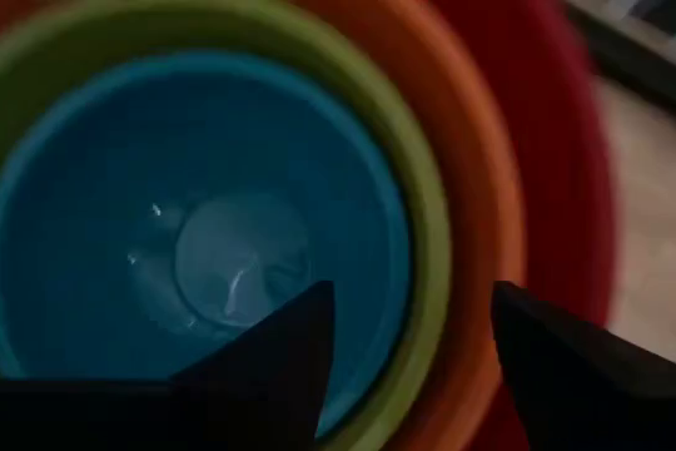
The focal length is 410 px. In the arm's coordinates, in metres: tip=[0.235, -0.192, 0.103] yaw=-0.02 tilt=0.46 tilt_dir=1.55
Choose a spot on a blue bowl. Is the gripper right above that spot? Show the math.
Blue bowl: pixel (193, 251)
Spot straight below the gripper: (403, 290)
Offset right in the image: about -0.095 m
Offset up in the image: about 0.015 m
Image right, in the arm's axes = (cos(yaw), sin(yaw)) = (cos(-0.02), sin(-0.02)) = (1.000, -0.020)
Image up, in the arm's axes = (-sin(yaw), cos(yaw)) = (0.020, 1.000)
Move = offset right * image right + offset up * image up = -0.095 * (1.000, -0.020) + 0.015 * (0.020, 1.000) = (-0.095, 0.017) m
Goal = tip + move = (0.235, -0.192) + (-0.095, 0.017) = (0.140, -0.175) m
Distance to move = sqrt((-0.095)^2 + 0.017^2) = 0.097 m
Lined up (within 0.02 m)? 0.097 >= 0.02, so no
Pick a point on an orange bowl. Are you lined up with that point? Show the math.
Orange bowl: pixel (476, 163)
Spot straight below the gripper: (403, 290)
Offset right in the image: about 0.023 m
Offset up in the image: about 0.041 m
Image right, in the arm's axes = (cos(yaw), sin(yaw)) = (cos(-0.02), sin(-0.02)) = (1.000, -0.020)
Image up, in the arm's axes = (-sin(yaw), cos(yaw)) = (0.020, 1.000)
Move = offset right * image right + offset up * image up = 0.023 * (1.000, -0.020) + 0.041 * (0.020, 1.000) = (0.024, 0.041) m
Goal = tip + move = (0.235, -0.192) + (0.024, 0.041) = (0.259, -0.151) m
Distance to move = sqrt(0.024^2 + 0.041^2) = 0.048 m
Lined up (within 0.02 m)? 0.048 >= 0.02, so no
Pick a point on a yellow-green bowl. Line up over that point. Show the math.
Yellow-green bowl: pixel (404, 188)
Spot straight below the gripper: (403, 290)
Offset right in the image: about 0.001 m
Offset up in the image: about 0.036 m
Image right, in the arm's axes = (cos(yaw), sin(yaw)) = (cos(-0.02), sin(-0.02)) = (1.000, -0.020)
Image up, in the arm's axes = (-sin(yaw), cos(yaw)) = (0.020, 1.000)
Move = offset right * image right + offset up * image up = 0.001 * (1.000, -0.020) + 0.036 * (0.020, 1.000) = (0.002, 0.036) m
Goal = tip + move = (0.235, -0.192) + (0.002, 0.036) = (0.237, -0.156) m
Distance to move = sqrt(0.002^2 + 0.036^2) = 0.036 m
Lined up to begin with (within 0.02 m)? 0.036 >= 0.02, so no
